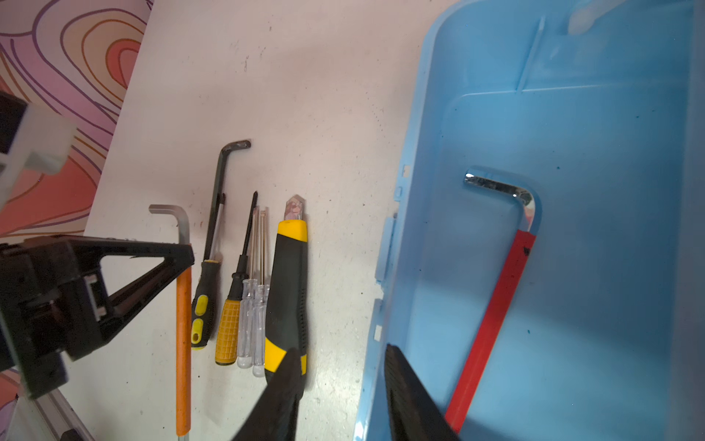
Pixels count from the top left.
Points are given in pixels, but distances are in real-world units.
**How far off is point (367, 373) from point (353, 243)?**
0.105 meters

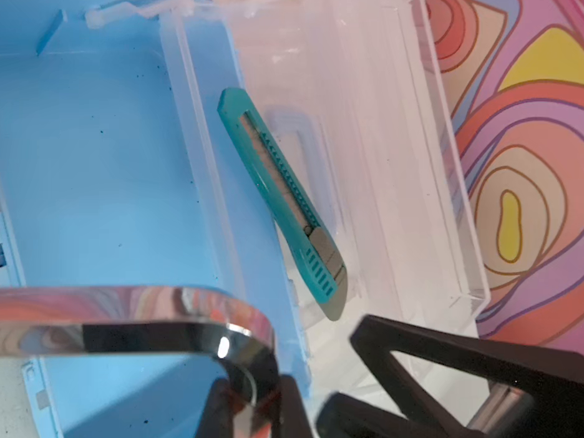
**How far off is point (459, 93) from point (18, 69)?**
0.584 meters

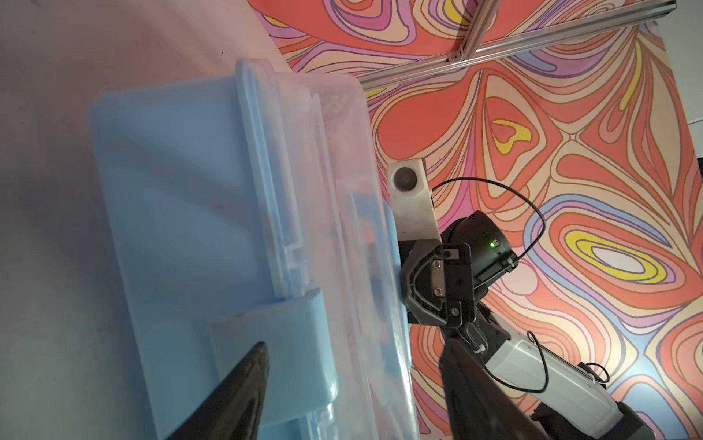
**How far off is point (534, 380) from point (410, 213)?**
0.270 meters

